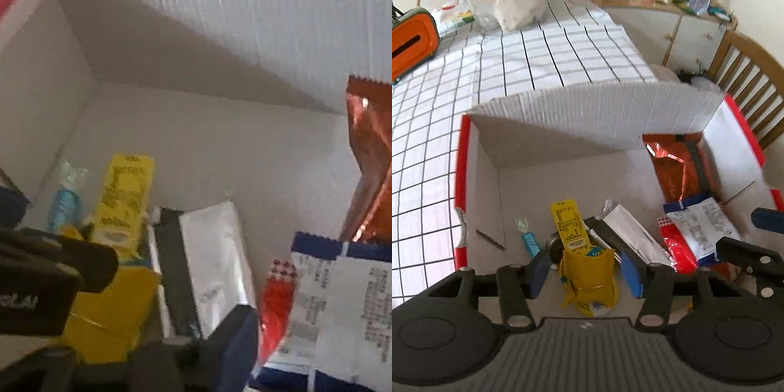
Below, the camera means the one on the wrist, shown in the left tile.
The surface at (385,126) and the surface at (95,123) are 18.5 centimeters apart.
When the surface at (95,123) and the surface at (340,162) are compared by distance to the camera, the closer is the surface at (340,162).
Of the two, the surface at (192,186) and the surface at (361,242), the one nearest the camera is the surface at (361,242).
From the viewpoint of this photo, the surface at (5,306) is 13.3 centimeters away.
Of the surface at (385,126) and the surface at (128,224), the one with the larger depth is the surface at (128,224).
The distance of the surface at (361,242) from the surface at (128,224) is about 11.6 centimeters.
